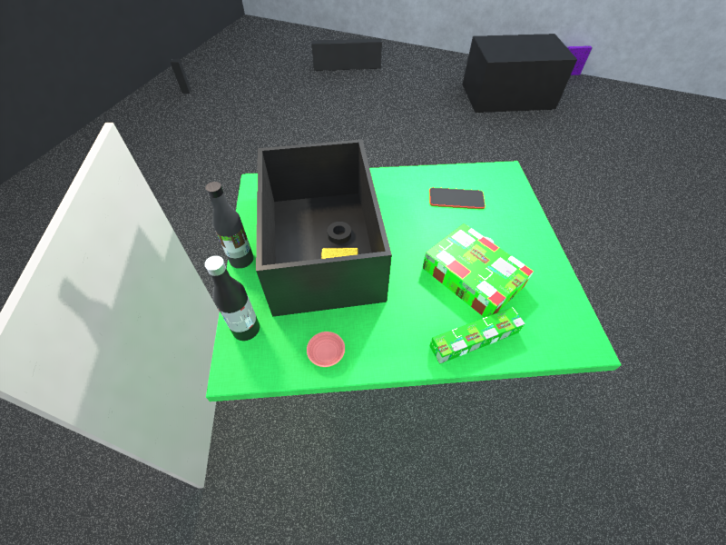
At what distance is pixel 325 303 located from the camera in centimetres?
85.4

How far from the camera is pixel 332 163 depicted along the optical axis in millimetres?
1009

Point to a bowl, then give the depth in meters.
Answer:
[325, 349], 0.812 meters

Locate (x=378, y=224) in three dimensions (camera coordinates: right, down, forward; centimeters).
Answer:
(3.3, -9.8, 80.0)

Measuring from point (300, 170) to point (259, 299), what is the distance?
357mm

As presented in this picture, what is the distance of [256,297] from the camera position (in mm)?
893

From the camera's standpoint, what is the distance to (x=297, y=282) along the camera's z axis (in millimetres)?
774

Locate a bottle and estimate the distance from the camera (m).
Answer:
(232, 301), 0.714 m

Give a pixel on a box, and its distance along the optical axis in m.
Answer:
(476, 270), 0.867 m

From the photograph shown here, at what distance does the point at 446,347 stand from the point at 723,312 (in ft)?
6.541

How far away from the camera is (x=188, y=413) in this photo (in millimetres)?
1359

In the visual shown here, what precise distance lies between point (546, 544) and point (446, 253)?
3.897ft

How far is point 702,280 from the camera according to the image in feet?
6.721

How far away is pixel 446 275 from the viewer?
885 millimetres

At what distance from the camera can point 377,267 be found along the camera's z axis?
77.6 cm

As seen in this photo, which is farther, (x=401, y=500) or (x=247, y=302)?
(x=401, y=500)

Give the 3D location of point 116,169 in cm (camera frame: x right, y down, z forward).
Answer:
(-64.1, -26.8, 100.8)

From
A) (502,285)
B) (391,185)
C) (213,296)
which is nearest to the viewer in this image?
(213,296)

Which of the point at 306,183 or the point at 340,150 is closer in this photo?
the point at 340,150

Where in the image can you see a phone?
(456,198)

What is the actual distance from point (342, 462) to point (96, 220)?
1.185 m
